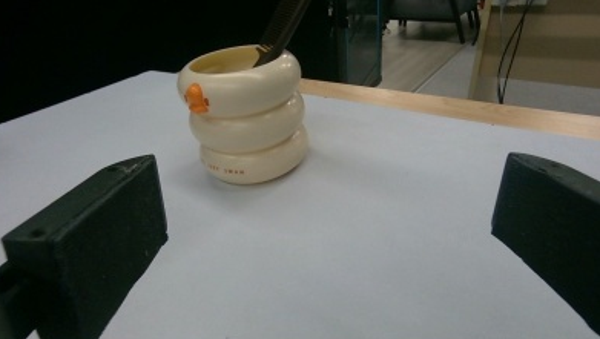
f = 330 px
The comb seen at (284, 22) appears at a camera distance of 27 cm.
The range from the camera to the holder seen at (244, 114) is 26 cm.
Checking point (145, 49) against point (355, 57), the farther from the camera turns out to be point (355, 57).
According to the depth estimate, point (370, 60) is 201 cm from the camera.
